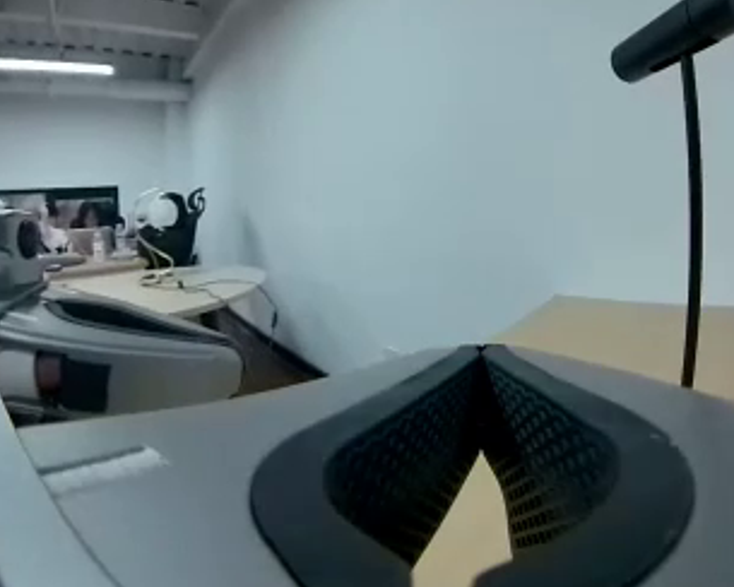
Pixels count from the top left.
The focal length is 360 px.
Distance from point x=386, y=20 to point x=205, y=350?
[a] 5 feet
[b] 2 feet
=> [a] 5 feet
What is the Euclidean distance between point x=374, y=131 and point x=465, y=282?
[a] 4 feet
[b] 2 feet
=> [b] 2 feet
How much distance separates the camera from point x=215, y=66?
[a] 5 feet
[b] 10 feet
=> [b] 10 feet
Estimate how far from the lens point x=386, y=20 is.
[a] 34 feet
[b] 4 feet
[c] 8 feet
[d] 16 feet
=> [b] 4 feet
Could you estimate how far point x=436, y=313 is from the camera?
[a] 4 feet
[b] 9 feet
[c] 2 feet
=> [a] 4 feet
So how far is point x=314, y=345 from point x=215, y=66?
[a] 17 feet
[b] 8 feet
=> [b] 8 feet
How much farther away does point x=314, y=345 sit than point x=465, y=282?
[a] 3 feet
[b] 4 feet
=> [b] 4 feet
